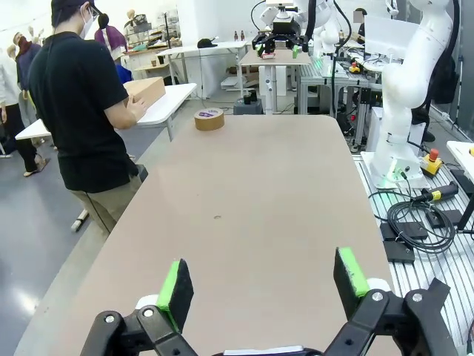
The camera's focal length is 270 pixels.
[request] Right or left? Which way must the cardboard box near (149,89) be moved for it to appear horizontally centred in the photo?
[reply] right
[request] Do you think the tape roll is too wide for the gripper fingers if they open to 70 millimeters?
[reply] yes
